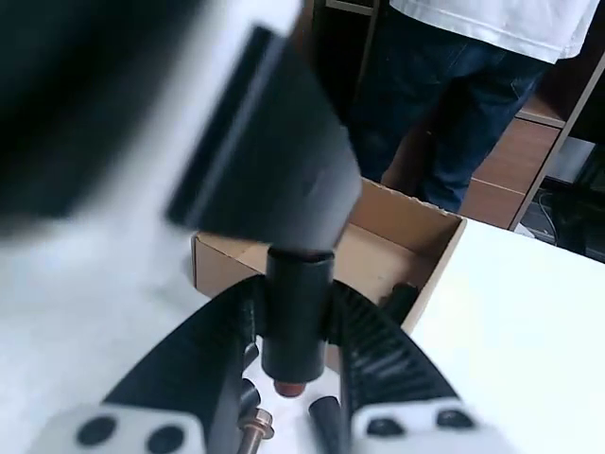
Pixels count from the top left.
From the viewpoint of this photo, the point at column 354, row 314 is 4.6 inches away.
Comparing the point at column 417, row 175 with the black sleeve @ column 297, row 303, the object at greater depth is the point at column 417, row 175.
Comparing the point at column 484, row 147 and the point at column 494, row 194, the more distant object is the point at column 494, row 194.
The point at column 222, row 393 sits 3.5 inches from the camera.
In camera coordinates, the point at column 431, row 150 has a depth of 39.5 inches.
